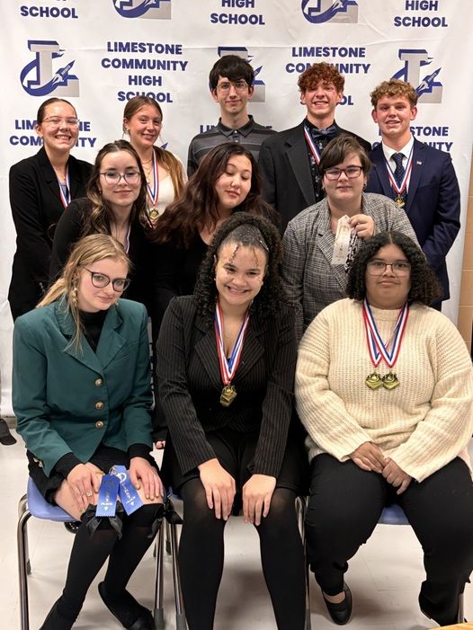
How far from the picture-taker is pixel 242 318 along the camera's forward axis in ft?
7.73

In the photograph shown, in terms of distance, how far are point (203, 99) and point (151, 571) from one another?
2.52 meters

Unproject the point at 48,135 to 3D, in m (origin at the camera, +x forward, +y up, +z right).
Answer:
(3.34, 0.85, -0.89)

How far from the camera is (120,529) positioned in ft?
6.86

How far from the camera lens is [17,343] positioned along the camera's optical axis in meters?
2.25

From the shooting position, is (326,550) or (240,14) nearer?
(326,550)

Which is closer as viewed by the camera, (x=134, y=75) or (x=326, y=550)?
(x=326, y=550)

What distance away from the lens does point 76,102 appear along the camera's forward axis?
154 inches

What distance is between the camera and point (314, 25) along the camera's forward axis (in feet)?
12.7

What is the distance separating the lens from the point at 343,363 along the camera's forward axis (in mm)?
2320

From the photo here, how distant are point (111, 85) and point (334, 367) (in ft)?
7.68

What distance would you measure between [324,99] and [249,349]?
1.69 metres

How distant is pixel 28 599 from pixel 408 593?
4.42 ft

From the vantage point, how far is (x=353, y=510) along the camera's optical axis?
2.14 m

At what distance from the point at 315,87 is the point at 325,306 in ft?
4.17

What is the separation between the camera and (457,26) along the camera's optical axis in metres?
3.89

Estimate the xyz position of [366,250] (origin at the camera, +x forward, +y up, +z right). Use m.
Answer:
(2.38, 0.22, 0.44)

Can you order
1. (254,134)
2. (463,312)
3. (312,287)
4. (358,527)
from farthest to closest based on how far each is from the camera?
(463,312) > (254,134) > (312,287) > (358,527)

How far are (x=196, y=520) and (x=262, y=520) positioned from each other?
20 cm

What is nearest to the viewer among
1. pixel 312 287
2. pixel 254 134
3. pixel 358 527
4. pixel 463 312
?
pixel 358 527

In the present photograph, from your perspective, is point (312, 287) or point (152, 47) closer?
point (312, 287)

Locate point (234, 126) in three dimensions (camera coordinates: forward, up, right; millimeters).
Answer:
(3680, 979, -12)

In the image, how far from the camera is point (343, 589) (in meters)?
2.48
